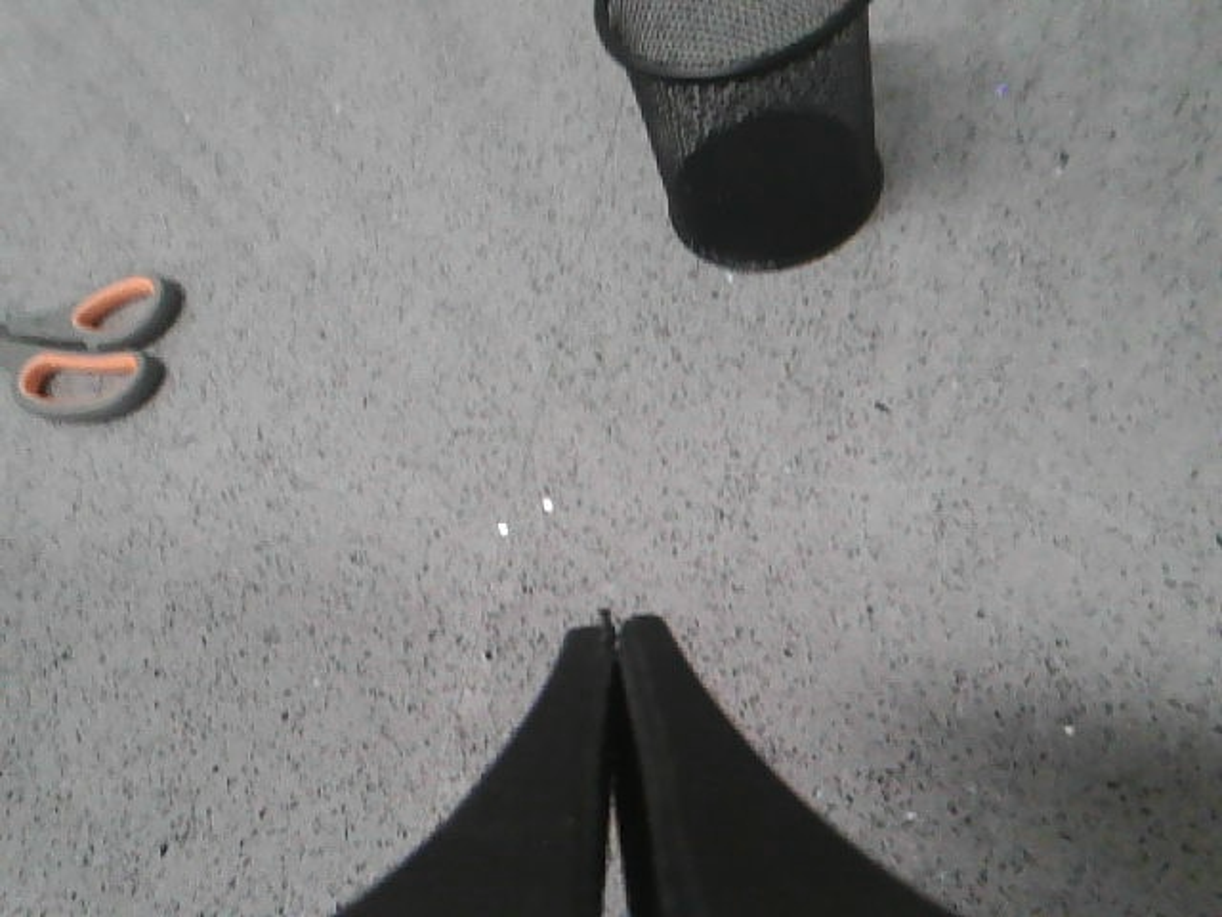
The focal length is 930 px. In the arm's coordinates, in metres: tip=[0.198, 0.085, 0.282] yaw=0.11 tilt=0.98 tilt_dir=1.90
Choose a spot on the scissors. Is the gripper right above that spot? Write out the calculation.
Scissors: pixel (79, 342)
Spot straight below the gripper: (819, 881)
Offset right in the image: about -0.302 m
Offset up in the image: about 0.245 m
Image right, in the arm's axes = (cos(yaw), sin(yaw)) = (cos(0.11), sin(0.11)) = (0.994, 0.110)
Image up, in the arm's axes = (-sin(yaw), cos(yaw)) = (-0.110, 0.994)
Move = offset right * image right + offset up * image up = -0.302 * (0.994, 0.110) + 0.245 * (-0.110, 0.994) = (-0.327, 0.210) m
New position = tip + move = (0.198, 0.085) + (-0.327, 0.210) = (-0.129, 0.295) m
Distance to move = sqrt((-0.327)^2 + 0.210^2) = 0.389 m
Lined up (within 0.02 m)? 0.389 >= 0.02, so no
